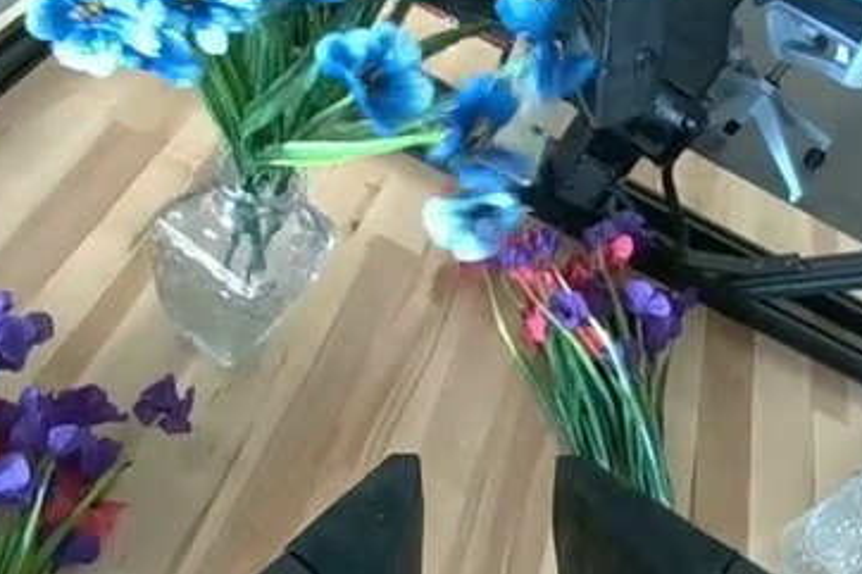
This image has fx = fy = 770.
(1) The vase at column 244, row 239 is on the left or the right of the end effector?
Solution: It's left for the vase at column 244, row 239.
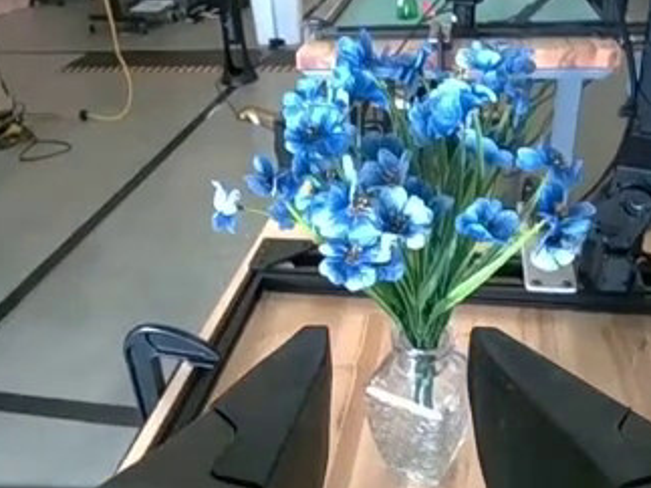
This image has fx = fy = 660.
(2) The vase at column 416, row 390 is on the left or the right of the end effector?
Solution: It's right for the vase at column 416, row 390.
